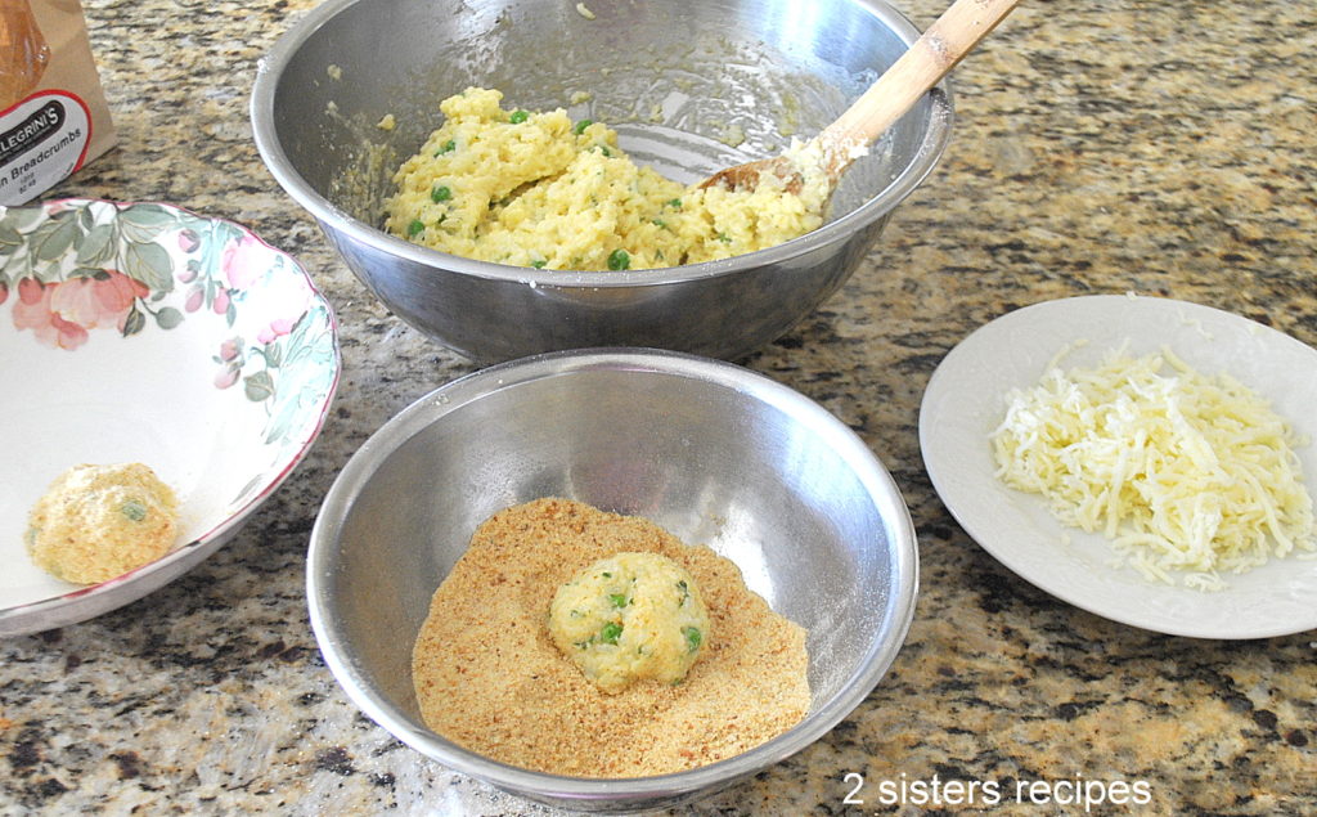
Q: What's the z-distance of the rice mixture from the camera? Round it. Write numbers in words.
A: seventy-three centimetres
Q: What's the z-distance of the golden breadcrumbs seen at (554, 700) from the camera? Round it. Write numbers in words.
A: fifty-nine centimetres
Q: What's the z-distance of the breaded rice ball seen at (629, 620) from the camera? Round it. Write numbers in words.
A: fifty-nine centimetres
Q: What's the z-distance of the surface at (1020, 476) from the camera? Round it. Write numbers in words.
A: sixty-seven centimetres
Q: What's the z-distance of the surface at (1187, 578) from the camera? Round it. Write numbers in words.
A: sixty-four centimetres
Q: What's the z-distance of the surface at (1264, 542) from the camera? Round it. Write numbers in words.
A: sixty-five centimetres
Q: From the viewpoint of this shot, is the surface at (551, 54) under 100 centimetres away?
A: yes
